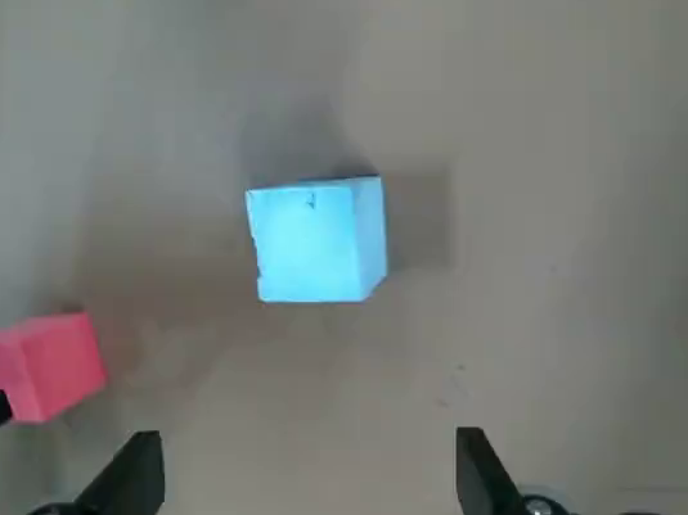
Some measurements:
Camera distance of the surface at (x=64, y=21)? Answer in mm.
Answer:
Approx. 340 mm.
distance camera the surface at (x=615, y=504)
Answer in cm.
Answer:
Approx. 30.2 cm.
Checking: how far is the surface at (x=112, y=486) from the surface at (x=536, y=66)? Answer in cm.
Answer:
Approx. 26.5 cm.
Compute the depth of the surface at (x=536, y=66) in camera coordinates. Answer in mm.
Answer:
Approx. 263 mm.
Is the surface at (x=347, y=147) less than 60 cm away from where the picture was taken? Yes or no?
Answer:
Yes.
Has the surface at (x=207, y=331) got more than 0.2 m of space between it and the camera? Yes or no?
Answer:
Yes.
